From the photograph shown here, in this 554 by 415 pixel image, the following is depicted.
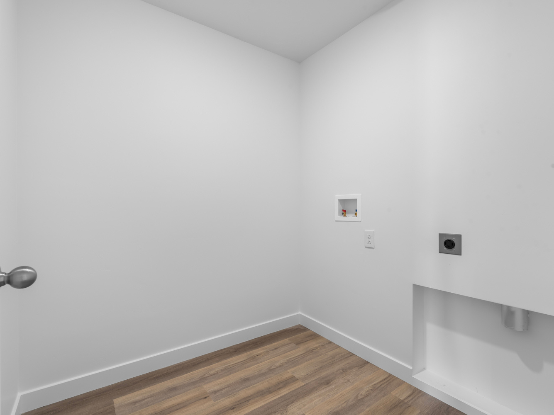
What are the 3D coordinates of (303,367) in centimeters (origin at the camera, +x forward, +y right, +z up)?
(194, 18, -110)

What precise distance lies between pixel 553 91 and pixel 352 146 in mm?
1123

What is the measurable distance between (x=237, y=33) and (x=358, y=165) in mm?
1405

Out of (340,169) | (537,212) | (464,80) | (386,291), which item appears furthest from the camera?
(340,169)

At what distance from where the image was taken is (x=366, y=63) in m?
2.05

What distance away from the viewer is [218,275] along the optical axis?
2179 mm

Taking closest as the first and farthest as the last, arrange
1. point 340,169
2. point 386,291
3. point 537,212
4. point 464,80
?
point 537,212 < point 464,80 < point 386,291 < point 340,169

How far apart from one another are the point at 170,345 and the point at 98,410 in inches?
19.9

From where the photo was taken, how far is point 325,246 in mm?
2402

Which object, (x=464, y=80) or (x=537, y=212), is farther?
(x=464, y=80)

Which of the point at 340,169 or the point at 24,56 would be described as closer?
the point at 24,56

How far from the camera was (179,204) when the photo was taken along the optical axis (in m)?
2.00

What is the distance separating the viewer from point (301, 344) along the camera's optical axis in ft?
7.40

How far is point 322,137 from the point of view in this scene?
2.43 m

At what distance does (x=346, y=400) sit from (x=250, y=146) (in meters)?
1.87

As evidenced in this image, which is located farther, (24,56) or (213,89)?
(213,89)

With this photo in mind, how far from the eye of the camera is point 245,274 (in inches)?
91.3

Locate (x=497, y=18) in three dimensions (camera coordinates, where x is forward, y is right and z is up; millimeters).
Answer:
(1389, 1087, 931)

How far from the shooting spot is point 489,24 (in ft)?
4.66

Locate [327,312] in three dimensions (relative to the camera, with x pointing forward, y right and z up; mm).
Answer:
(2388, 423, -888)

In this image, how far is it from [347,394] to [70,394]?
160cm

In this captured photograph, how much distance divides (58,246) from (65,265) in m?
0.12

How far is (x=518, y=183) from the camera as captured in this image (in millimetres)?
1325
